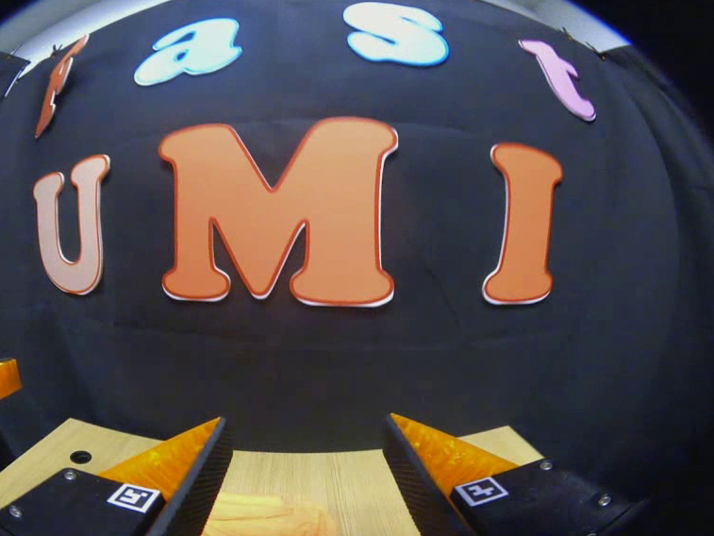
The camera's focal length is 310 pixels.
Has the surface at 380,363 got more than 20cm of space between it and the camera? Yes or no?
yes
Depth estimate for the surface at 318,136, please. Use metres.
Its depth is about 0.384m.
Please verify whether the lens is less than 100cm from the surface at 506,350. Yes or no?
yes
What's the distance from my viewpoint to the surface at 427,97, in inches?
Maybe 15.7in.
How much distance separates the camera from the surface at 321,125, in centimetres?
38.3cm from the camera.
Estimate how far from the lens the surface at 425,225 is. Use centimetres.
Looks like 42.5cm.
